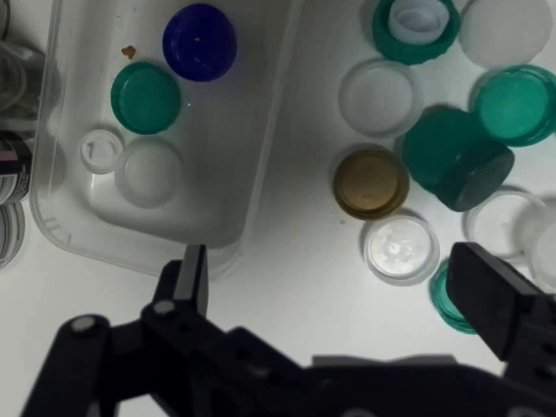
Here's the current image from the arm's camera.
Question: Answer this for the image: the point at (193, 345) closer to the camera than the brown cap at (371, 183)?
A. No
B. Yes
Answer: B

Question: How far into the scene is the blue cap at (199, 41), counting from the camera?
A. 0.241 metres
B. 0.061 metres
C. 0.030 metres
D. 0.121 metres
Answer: A

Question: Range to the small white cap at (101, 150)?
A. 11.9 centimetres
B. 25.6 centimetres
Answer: B

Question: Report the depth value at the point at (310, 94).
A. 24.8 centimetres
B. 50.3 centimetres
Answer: A

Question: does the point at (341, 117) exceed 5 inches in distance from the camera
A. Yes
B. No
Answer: A

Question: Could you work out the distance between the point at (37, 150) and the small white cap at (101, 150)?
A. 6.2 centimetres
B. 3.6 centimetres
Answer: B

